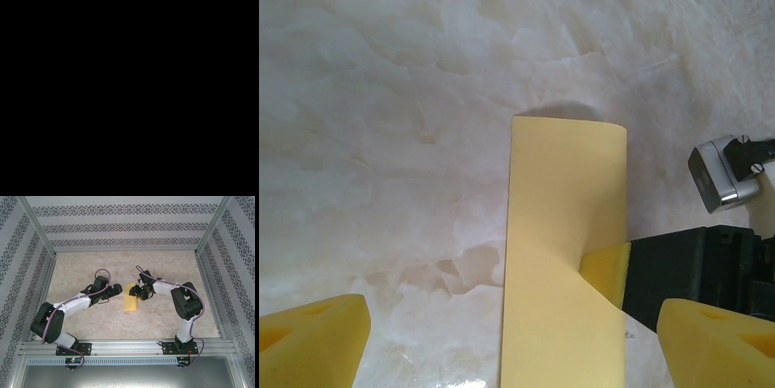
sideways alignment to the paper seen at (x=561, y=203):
3 cm to the right.
